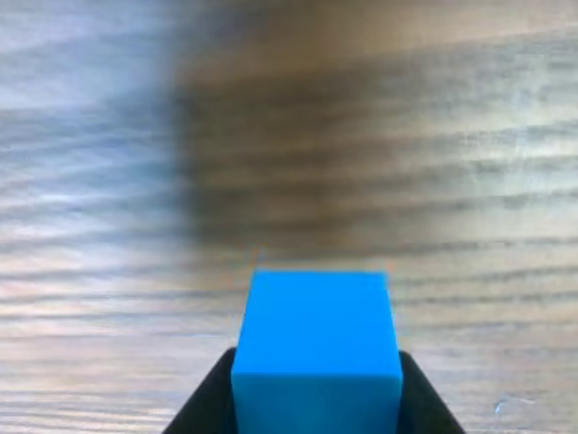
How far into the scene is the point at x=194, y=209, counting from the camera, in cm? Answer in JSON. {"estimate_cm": 10.4}
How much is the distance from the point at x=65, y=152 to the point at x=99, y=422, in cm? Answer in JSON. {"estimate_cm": 8.3}
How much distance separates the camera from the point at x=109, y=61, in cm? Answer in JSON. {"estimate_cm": 9.1}
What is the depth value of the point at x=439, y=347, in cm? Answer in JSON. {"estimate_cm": 11.6}
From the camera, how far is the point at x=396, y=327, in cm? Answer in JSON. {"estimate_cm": 11.4}
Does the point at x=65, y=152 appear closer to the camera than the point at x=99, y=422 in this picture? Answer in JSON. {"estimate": true}
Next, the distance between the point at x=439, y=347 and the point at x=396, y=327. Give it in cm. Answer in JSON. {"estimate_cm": 1.3}
